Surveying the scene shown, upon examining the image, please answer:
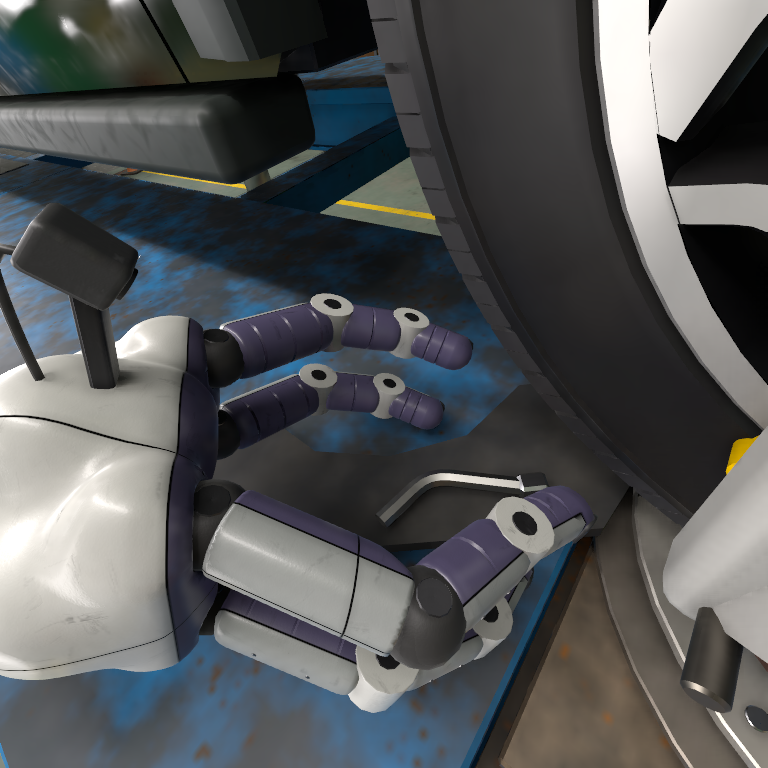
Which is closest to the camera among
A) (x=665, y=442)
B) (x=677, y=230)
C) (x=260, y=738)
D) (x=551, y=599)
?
(x=677, y=230)

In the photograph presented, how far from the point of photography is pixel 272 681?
0.744 feet

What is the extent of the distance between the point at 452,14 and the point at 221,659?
0.319m

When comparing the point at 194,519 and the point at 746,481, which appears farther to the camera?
the point at 194,519

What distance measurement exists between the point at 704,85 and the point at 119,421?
7.74 inches

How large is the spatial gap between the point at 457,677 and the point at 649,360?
0.613 ft

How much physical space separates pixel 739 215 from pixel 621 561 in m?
0.219

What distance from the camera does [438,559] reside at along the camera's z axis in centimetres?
14.4

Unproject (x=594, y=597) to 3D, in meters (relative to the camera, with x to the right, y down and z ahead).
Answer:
(0.130, 0.132, 0.249)

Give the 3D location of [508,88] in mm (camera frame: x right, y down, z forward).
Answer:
(38, -90, 123)

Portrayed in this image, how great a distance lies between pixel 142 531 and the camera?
11.8 centimetres

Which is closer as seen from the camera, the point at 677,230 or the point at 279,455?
the point at 677,230

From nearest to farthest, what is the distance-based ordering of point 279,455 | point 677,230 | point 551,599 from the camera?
point 677,230 → point 551,599 → point 279,455

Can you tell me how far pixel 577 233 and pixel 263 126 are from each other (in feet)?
0.816

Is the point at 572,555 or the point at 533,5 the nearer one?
the point at 533,5

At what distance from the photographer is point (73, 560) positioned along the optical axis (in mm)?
115

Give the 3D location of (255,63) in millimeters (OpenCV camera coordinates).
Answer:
(-73, -183, 230)

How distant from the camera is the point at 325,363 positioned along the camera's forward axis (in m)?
0.411

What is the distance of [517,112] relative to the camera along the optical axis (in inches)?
4.97

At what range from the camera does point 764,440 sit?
9.3 centimetres

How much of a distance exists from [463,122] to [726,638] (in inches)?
6.84

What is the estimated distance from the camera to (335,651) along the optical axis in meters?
0.163

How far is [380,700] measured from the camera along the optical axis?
0.532 feet
